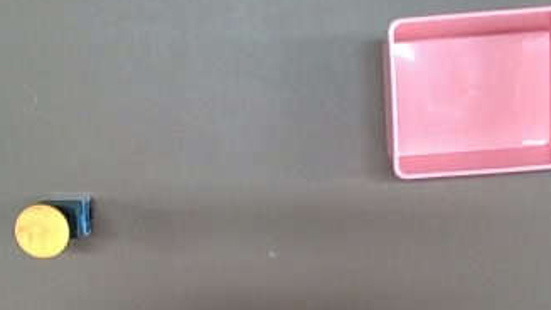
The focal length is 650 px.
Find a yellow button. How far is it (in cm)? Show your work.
Location: (42, 231)
Edges: (42, 204), (42, 258)
Span in pixels = 258 − 204 = 54 px
Actual span ≈ 3.8 cm
Depth = focal length × actual span / span in pixels = 650 × 3.8 / 54 = 45.7 cm
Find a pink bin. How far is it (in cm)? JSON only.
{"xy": [492, 91], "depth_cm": 50.5}
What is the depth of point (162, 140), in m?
0.524
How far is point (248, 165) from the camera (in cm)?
52.5
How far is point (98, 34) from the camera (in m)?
0.511
